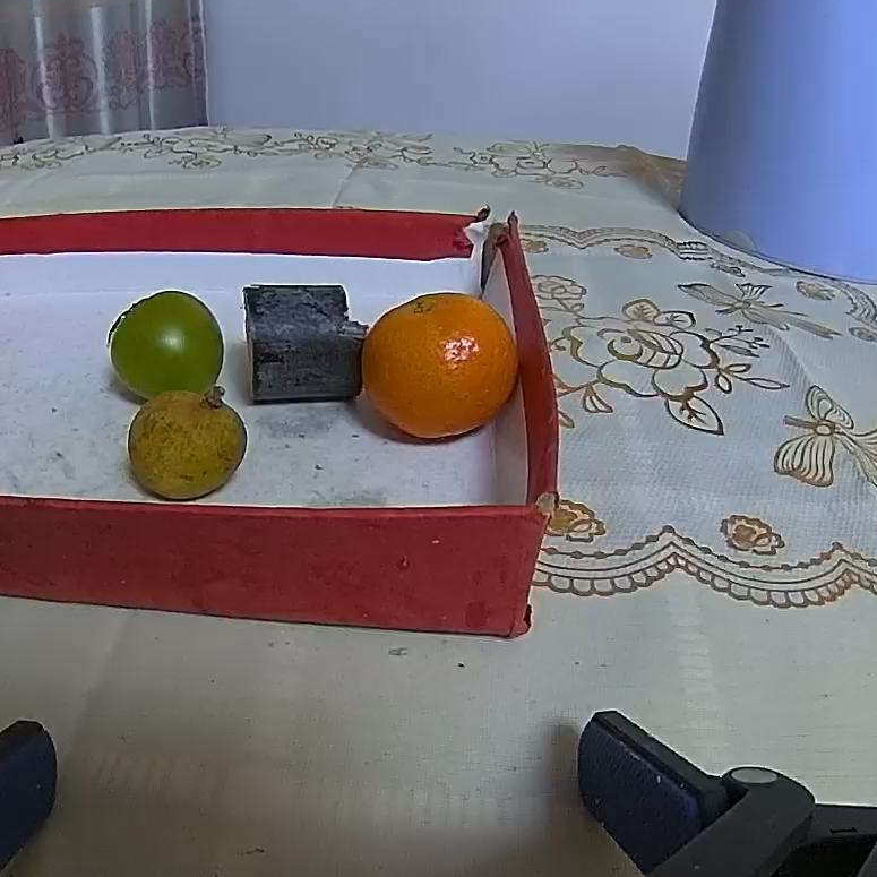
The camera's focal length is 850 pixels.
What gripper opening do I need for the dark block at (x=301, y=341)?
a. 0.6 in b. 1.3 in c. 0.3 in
b

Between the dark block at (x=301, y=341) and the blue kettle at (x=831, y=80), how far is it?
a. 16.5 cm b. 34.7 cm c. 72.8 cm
b

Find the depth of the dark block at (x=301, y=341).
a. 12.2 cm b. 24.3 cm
b

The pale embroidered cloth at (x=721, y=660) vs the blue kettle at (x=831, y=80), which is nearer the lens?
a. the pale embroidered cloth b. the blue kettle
a

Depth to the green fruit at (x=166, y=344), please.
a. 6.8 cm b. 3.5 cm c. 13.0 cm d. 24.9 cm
d

